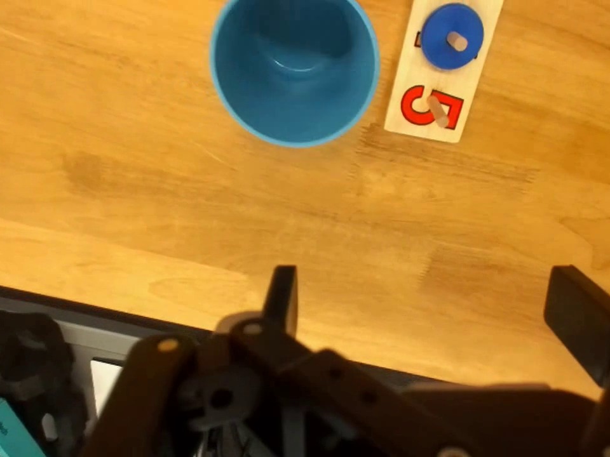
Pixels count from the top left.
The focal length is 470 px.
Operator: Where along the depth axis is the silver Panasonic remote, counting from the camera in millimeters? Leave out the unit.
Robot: not visible
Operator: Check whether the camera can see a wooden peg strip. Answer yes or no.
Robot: yes
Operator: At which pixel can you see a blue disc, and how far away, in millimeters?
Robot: <441, 54>, 286 millimetres
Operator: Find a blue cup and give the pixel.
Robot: <299, 108>
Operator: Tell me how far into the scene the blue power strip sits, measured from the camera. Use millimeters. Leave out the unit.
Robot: not in this picture
